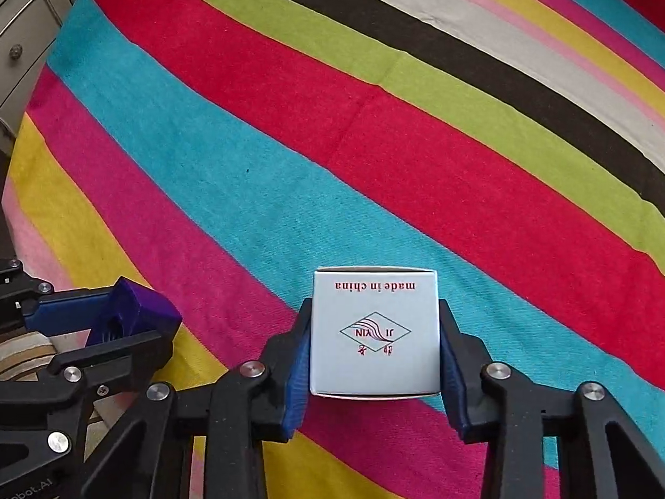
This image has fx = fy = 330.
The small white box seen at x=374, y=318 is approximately 3.7 cm in width.
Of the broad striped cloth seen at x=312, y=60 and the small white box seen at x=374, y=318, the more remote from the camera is the broad striped cloth.
